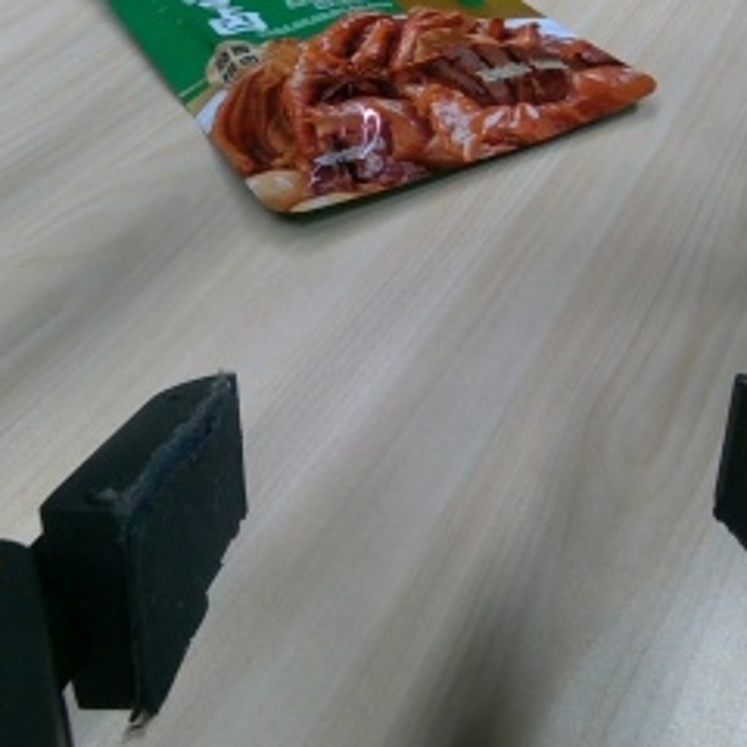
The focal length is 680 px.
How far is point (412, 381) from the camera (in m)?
0.18
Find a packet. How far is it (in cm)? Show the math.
Position in the image: (353, 98)
Endpoints: (188, 105), (624, 105)
Size in pixels = 624 - 188 = 436 px
Real size: about 16.2 cm
Distance from the camera = focal length * real size / size in pixels = 680 * 16.2 / 436 = 25.3 cm
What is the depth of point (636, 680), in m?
0.14
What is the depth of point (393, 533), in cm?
15.5
